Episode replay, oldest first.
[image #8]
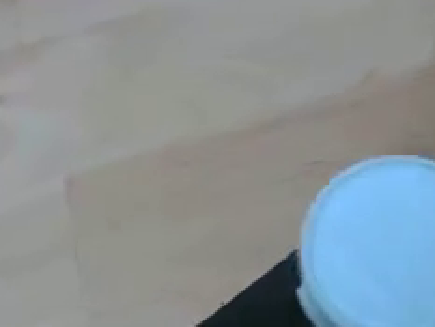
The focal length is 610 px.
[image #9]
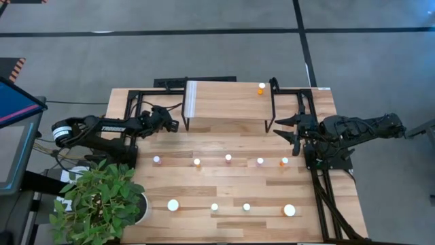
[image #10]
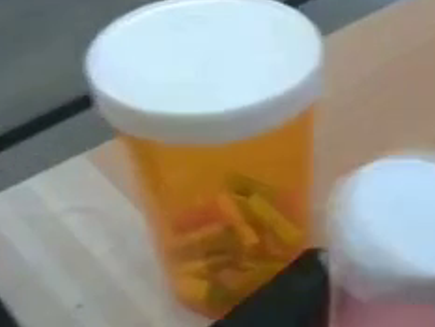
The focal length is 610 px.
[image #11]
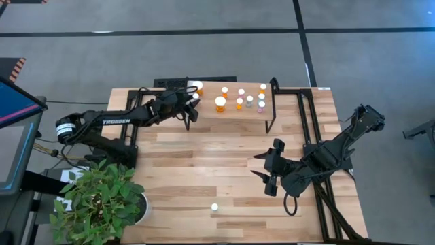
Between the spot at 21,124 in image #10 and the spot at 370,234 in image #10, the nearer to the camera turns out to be the spot at 370,234 in image #10.
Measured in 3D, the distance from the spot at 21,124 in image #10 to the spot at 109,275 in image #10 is 1.80 metres.
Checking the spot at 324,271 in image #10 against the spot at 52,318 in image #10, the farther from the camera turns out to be the spot at 52,318 in image #10.
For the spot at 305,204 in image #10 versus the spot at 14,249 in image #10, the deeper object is the spot at 14,249 in image #10.
